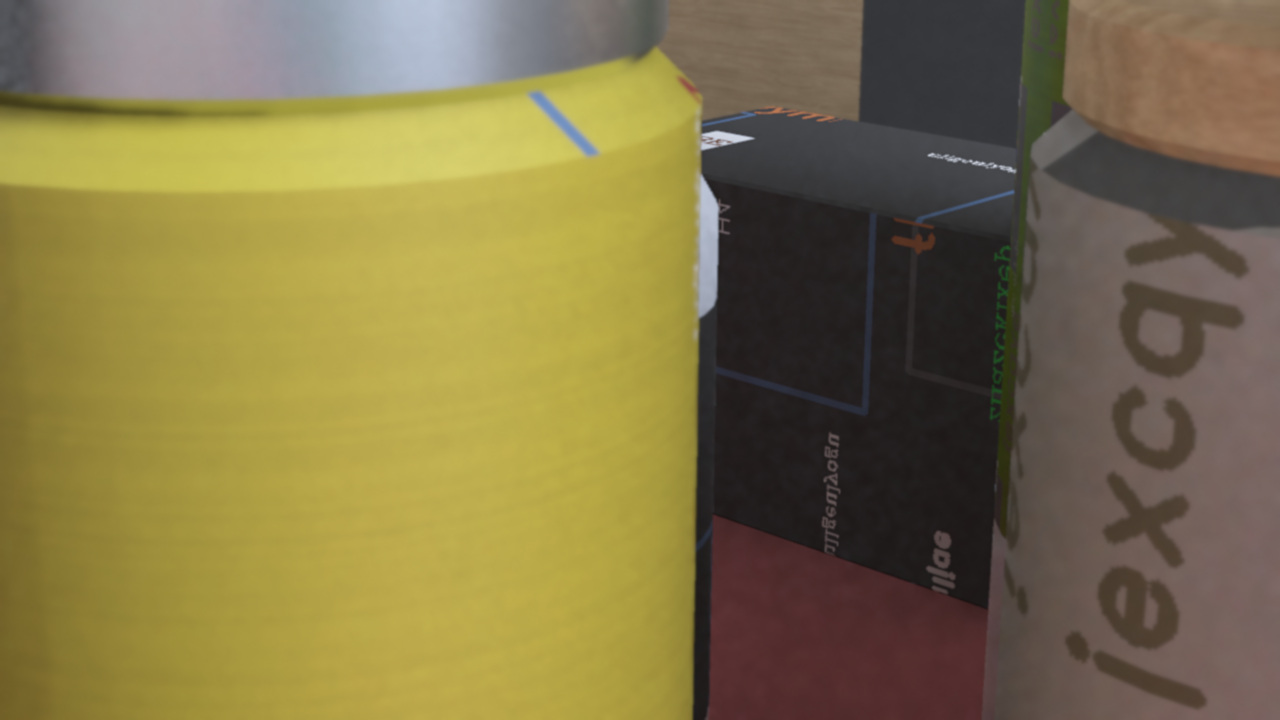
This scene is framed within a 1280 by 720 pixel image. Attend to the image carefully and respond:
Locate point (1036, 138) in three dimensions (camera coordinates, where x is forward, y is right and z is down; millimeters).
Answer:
(317, 60, -33)

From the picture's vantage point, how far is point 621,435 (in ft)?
0.65

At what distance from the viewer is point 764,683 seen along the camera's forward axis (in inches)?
14.89

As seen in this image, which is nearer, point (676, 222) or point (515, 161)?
point (515, 161)

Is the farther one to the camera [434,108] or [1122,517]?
[1122,517]

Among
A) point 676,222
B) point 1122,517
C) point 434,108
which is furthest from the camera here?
point 1122,517

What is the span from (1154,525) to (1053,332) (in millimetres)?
25

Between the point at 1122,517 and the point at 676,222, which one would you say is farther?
the point at 1122,517

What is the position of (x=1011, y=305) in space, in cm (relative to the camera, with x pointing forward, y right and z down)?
(33.3, 5.9, -0.9)

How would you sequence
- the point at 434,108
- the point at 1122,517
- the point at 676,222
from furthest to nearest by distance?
the point at 1122,517
the point at 676,222
the point at 434,108

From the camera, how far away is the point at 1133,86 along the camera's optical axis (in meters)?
0.22

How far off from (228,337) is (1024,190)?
17.6 cm

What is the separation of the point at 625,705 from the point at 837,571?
223 millimetres

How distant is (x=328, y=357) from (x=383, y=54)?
0.085 ft

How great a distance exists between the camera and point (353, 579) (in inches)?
7.26

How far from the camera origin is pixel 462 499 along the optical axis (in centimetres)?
18.6

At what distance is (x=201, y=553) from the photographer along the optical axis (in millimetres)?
181

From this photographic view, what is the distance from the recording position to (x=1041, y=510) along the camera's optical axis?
24.2 cm

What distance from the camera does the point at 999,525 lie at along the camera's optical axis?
34.3 centimetres

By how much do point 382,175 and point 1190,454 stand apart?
0.09m

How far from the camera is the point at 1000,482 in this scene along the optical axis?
342 millimetres

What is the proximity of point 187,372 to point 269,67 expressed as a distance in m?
0.03

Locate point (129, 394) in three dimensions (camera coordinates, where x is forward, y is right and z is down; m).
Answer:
(0.178, -0.043, 0.003)
